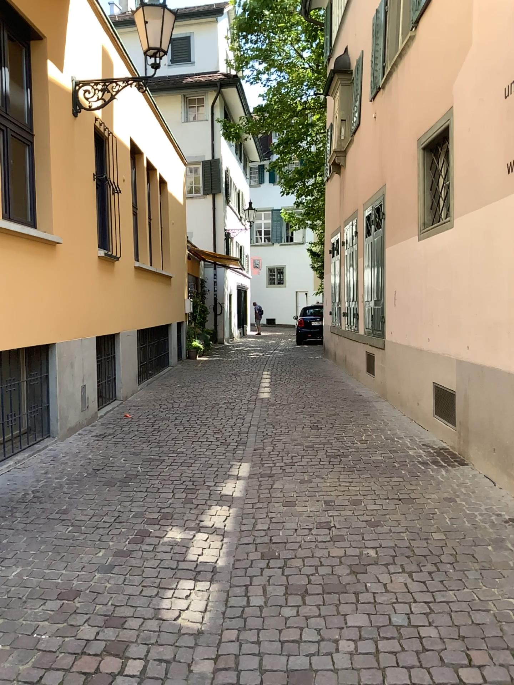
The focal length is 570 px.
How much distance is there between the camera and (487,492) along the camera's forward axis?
13.9 feet

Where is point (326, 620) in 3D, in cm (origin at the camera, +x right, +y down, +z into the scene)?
(32, 130, 265)

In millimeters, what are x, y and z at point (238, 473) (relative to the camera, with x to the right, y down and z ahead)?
(-169, 1137, 4879)

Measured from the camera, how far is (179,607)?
2.79 m

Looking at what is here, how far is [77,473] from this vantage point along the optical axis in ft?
15.6

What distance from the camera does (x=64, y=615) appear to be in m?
2.70

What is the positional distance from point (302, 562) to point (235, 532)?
0.59 m

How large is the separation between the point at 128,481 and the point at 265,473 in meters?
1.13

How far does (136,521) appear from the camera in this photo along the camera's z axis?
3828mm

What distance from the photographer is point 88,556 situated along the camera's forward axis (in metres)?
3.30

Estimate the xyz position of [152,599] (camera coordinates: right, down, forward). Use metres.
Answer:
(-0.53, 1.29, 2.85)

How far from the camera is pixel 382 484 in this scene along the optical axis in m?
4.45

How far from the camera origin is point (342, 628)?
2.58 metres

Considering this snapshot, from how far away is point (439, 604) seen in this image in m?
2.74

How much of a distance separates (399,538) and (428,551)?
0.76ft
